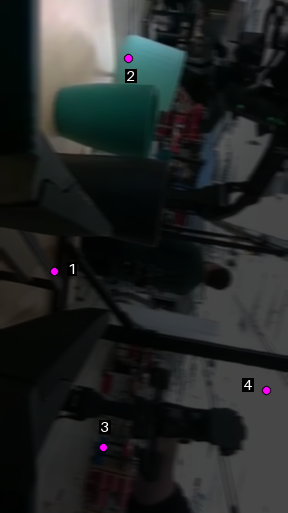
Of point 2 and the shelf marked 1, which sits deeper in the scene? point 2
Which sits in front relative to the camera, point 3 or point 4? point 4
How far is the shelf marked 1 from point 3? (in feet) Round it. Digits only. 20
